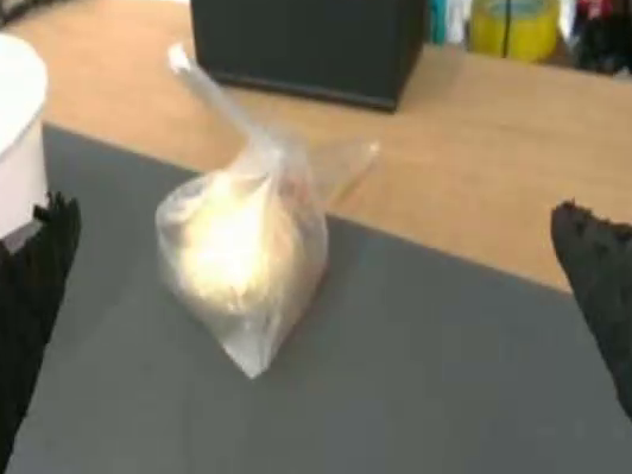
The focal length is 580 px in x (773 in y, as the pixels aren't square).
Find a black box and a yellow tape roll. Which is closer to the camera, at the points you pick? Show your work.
Black box: at (308, 7), depth ≈ 50.3 cm
Yellow tape roll: at (533, 27), depth ≈ 82.9 cm
Comparison: 50.3 < 82.9
Closer: black box
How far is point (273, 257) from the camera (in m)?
0.33
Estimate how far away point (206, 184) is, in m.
0.34
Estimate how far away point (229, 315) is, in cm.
31.7
